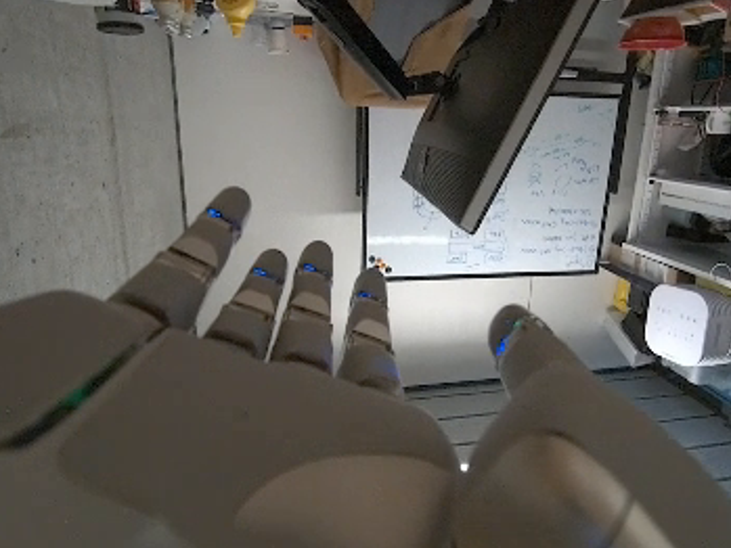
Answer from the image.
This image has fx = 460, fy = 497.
The surface at (476, 423) or the monitor near (510, 80), farther from camera?
the surface at (476, 423)
Give the 3D distance separating the surface at (711, 235) and the monitor near (510, 80).
1.93 metres
nearer the camera? the surface at (137, 224) or the surface at (729, 197)
the surface at (137, 224)
What depth does the camera see the surface at (690, 174) at?
2.05 metres
Compute the norm of the vector from the surface at (729, 197) to the surface at (476, 423).
1.38 metres
depth of the surface at (535, 183)
1.98 metres
